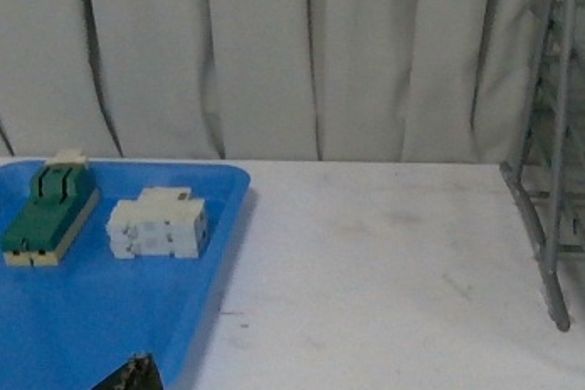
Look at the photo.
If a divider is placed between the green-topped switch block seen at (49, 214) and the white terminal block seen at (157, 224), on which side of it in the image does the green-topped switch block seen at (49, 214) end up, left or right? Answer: Left.
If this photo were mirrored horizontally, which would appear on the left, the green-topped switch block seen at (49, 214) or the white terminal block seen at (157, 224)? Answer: The white terminal block.
